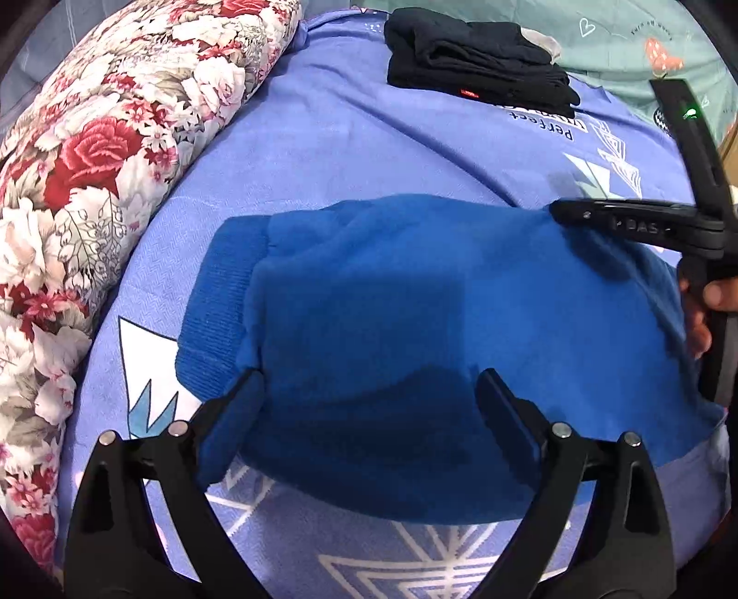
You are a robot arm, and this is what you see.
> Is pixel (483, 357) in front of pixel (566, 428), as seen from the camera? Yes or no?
no
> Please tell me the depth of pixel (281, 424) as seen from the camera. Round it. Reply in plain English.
Along the camera's viewing axis, pixel (281, 424) is 0.10m out.
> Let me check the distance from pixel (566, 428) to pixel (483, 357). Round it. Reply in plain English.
The segment joining pixel (566, 428) and pixel (483, 357) has a length of 0.06m.
